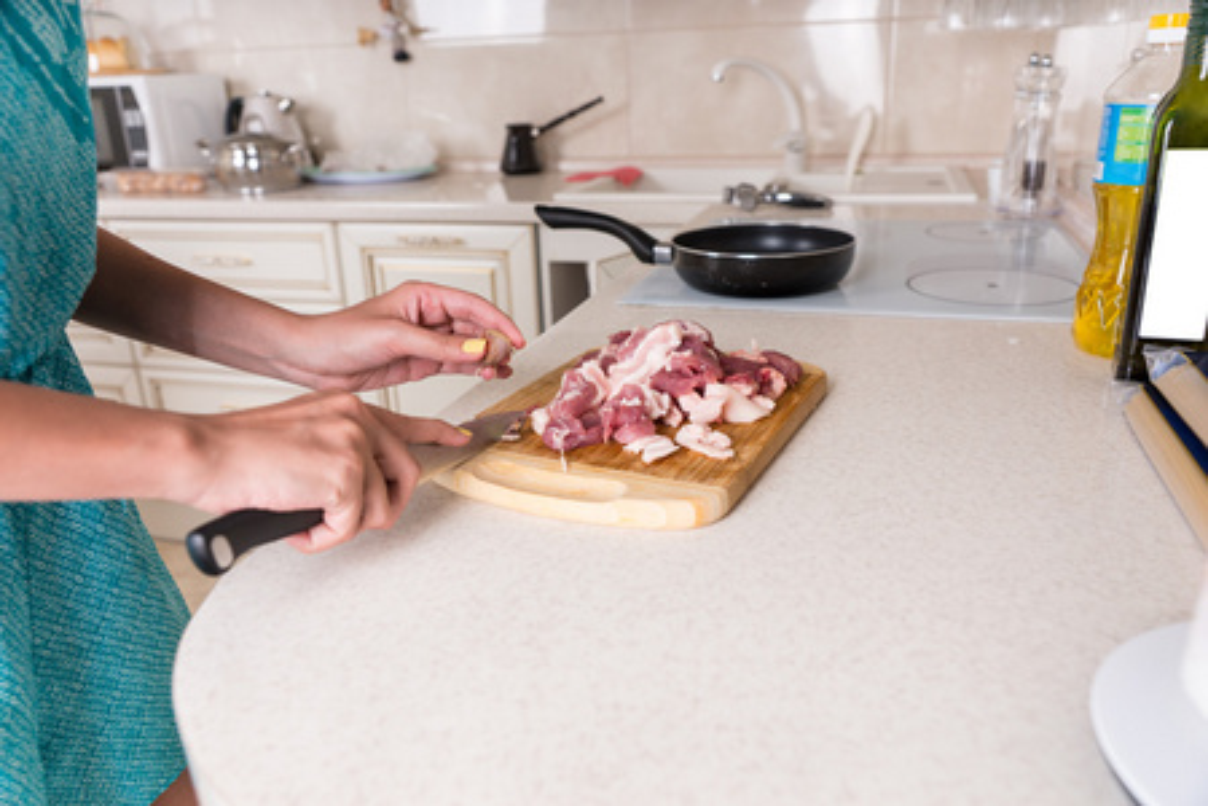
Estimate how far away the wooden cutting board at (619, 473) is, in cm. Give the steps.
Edges: (435, 481), (827, 380)
Actual size ≈ 27.4 cm
Apparent size = √((827 - 435)² + (481 - 380)²) = 405 px
Focal length ≈ 950 px
Distance = focal length × actual size / apparent size = 950 × 27.4 / 405 = 64.3 cm
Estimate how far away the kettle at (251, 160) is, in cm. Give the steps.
Edges: (212, 171), (305, 153)
Actual size ≈ 22.2 cm
Apparent size = √((305 - 212)² + (171 - 153)²) = 95 px
Distance = focal length × actual size / apparent size = 950 × 22.2 / 95 = 222.0 cm
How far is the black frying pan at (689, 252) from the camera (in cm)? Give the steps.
Edges: (540, 220), (856, 244)
Actual size ≈ 37.9 cm
Apparent size = √((856 - 540)² + (244 - 220)²) = 317 px
Distance = focal length × actual size / apparent size = 950 × 37.9 / 317 = 113.6 cm
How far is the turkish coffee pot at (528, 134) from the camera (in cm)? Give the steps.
Edges: (501, 171), (603, 97)
Actual size ≈ 31.8 cm
Apparent size = √((603 - 501)² + (171 - 97)²) = 126 px
Distance = focal length × actual size / apparent size = 950 × 31.8 / 126 = 239.8 cm
